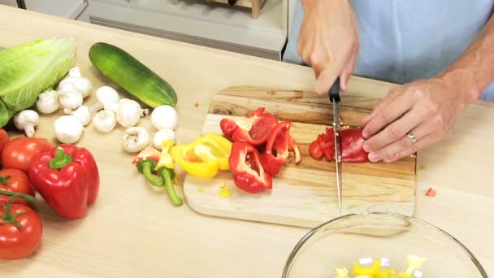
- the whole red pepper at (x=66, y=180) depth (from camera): 1.36 m
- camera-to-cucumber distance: 1.57 m
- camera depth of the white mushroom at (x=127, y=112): 1.53 m
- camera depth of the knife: 1.47 m
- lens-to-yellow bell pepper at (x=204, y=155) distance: 1.44 m
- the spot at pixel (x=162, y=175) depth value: 1.45 m
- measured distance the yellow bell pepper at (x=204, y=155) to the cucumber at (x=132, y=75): 0.22 m
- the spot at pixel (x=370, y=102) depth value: 1.57 m
